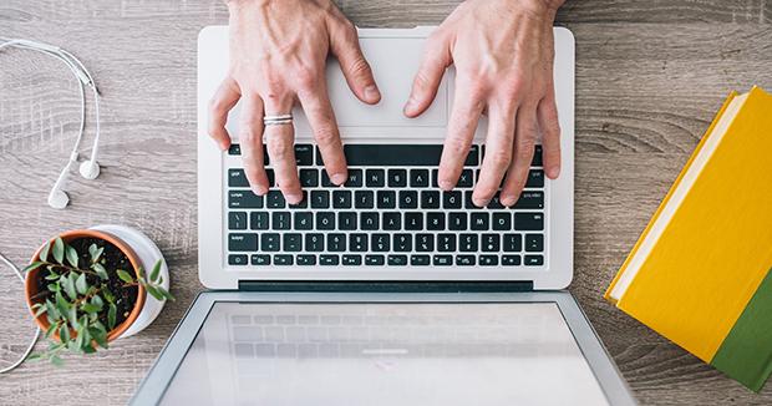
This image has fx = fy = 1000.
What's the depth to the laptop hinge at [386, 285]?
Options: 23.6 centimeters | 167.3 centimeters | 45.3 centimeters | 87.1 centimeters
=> 87.1 centimeters
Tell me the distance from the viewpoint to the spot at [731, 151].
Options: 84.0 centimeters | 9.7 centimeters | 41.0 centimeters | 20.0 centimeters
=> 84.0 centimeters
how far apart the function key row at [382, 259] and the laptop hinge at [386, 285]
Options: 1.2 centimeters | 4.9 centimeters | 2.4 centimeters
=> 2.4 centimeters
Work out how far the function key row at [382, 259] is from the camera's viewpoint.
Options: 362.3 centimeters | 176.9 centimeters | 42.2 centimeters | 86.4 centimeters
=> 86.4 centimeters
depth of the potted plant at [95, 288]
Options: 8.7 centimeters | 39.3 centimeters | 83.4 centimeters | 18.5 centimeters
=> 83.4 centimeters
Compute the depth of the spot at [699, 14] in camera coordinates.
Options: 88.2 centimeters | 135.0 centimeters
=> 88.2 centimeters
